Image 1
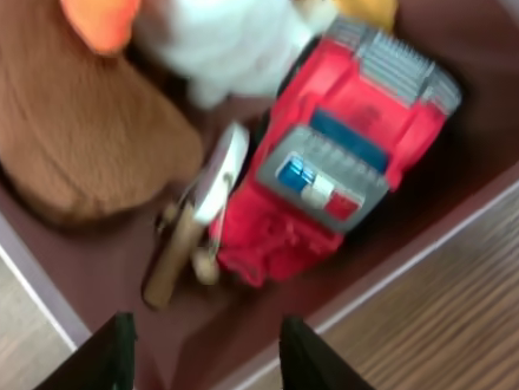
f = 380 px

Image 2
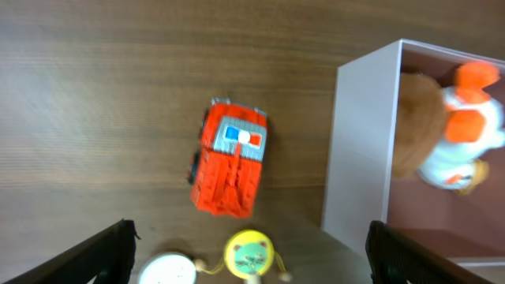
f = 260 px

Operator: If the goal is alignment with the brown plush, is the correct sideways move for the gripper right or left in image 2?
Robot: Right.
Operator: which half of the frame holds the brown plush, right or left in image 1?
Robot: Left.
